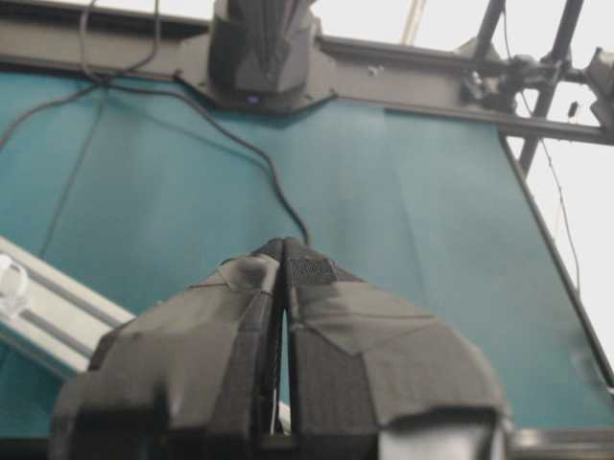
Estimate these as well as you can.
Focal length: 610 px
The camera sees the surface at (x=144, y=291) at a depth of 49.5 cm.
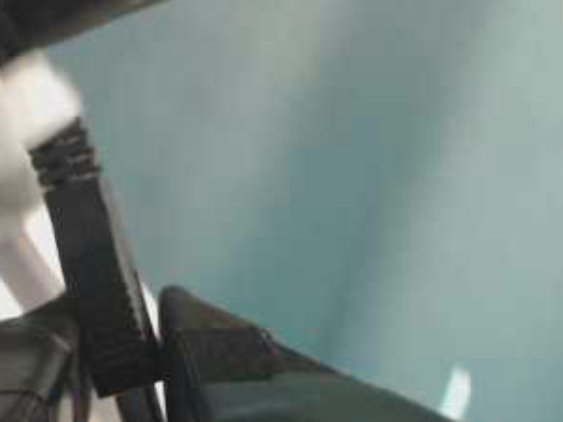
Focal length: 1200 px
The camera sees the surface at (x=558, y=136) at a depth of 25.5 cm.
